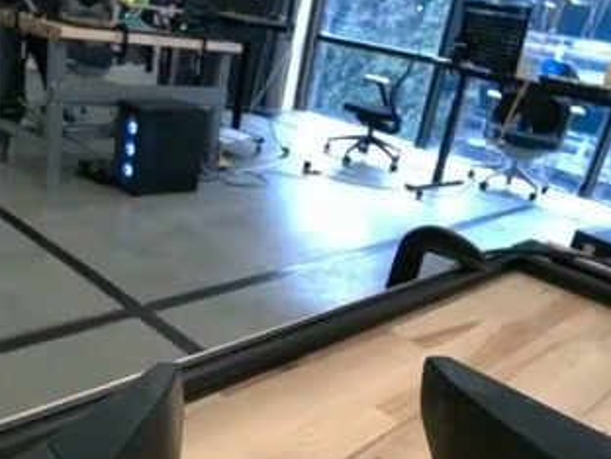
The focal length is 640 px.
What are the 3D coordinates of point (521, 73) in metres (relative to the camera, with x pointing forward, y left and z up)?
(4.092, -1.304, 0.941)

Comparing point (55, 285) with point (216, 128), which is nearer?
point (55, 285)

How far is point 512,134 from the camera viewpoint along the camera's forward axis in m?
4.662

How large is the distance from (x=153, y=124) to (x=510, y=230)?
7.174 ft

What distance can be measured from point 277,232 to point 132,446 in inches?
125.73

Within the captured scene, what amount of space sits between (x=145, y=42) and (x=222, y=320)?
67.05 inches

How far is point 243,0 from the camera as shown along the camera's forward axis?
12.768 feet

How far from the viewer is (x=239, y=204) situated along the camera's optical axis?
141.17 inches

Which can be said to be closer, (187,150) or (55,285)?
(55,285)

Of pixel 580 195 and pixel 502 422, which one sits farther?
pixel 580 195

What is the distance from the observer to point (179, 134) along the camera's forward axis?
3.424 m

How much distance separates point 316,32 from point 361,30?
0.459 m

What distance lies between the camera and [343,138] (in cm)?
526.2

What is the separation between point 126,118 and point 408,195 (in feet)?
6.578

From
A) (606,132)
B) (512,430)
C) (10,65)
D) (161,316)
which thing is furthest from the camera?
(606,132)

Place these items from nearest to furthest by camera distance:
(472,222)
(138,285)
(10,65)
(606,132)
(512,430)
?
1. (512,430)
2. (138,285)
3. (10,65)
4. (472,222)
5. (606,132)

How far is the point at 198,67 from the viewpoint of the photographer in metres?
3.639

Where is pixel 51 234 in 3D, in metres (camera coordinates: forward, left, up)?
(2.725, 1.129, -0.020)

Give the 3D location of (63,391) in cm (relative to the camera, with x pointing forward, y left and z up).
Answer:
(169.3, 68.0, -45.3)

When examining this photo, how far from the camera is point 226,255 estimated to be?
2854mm

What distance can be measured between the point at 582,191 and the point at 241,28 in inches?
103.19

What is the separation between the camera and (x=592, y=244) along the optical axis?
2.574 m

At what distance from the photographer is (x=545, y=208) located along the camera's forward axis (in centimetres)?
463.6
